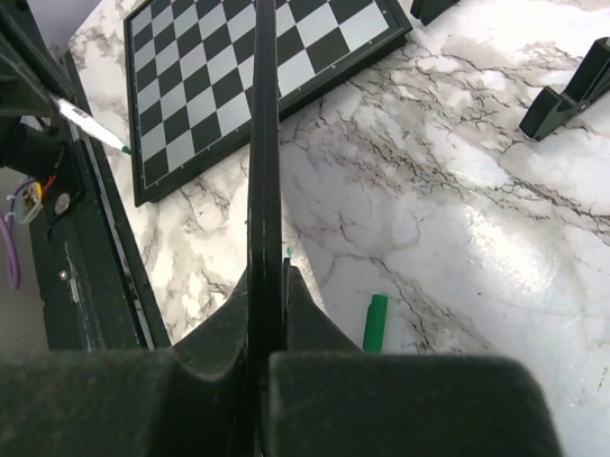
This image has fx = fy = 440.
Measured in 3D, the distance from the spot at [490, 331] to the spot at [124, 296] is 35.2 centimeters.
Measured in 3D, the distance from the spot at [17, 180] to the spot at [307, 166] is 52.6 centimeters.
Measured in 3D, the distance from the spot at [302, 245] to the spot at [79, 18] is 66.2 centimeters.
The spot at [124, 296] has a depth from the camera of 45.4 centimeters.
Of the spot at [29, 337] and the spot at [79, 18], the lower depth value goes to the spot at [29, 337].
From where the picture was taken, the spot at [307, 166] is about 38.2 centimeters away.
